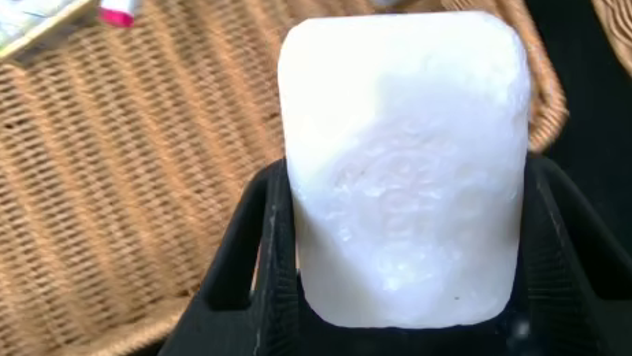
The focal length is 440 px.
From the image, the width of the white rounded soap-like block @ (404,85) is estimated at 5.7 cm.
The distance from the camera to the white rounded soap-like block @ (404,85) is 9.7 cm.
